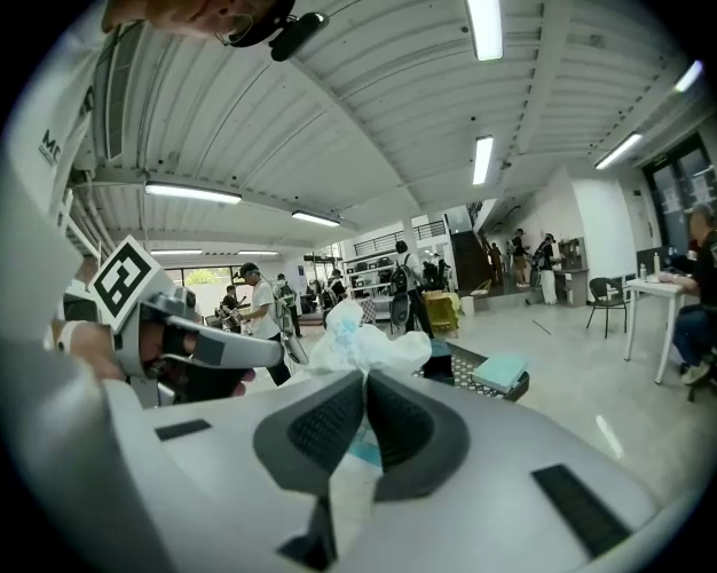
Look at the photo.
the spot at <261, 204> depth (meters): 2.60
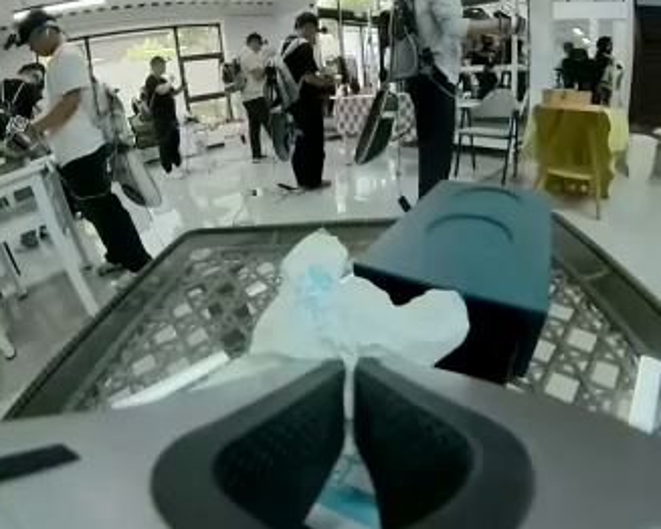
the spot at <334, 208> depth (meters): 2.32
